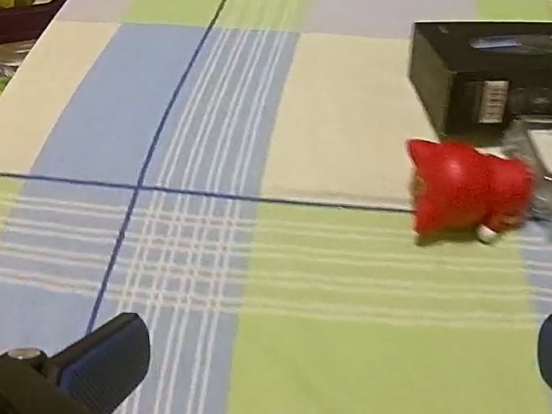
Could you estimate how far the black box is from the camera?
A. 103.7cm B. 34.7cm C. 72.0cm D. 50.0cm
B. 34.7cm
Estimate how far the black box @ (474, 73) lies from the red cat figurine @ (461, 189) in the physical scene.
A. 7.8cm B. 15.7cm
A. 7.8cm
What is the real-world size of the red cat figurine at its longest?
A. 2.0cm B. 6.8cm C. 3.7cm D. 1.1cm
B. 6.8cm
